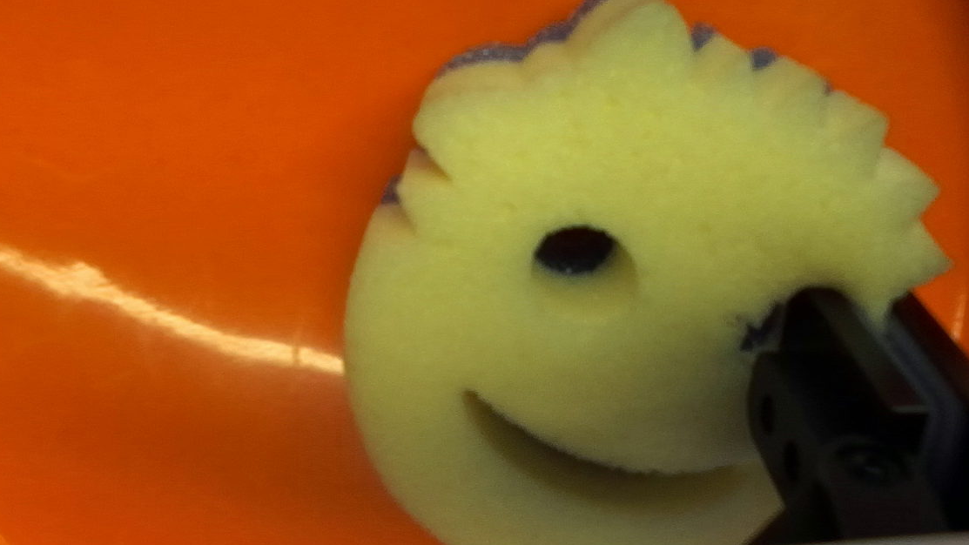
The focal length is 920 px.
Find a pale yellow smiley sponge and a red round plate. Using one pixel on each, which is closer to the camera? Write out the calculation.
Pale yellow smiley sponge: at (646, 185), depth ≈ 14.0 cm
Red round plate: at (84, 67), depth ≈ 16.9 cm
Depths: 14.0 < 16.9
Answer: pale yellow smiley sponge
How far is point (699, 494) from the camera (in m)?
0.172
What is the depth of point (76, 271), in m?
0.182
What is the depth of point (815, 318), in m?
0.139
